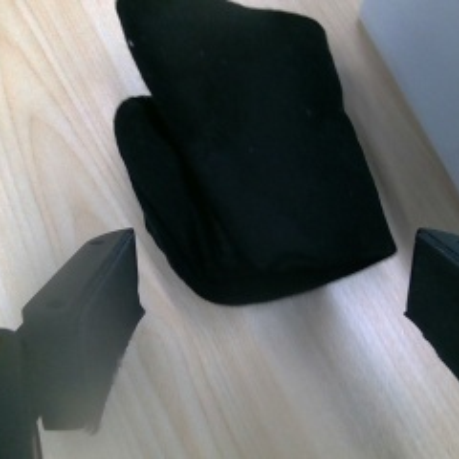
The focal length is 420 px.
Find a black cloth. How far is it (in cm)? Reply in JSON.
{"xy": [241, 152], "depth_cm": 13.1}
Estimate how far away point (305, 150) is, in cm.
13.3
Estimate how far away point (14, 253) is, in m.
0.154
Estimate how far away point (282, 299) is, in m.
0.151
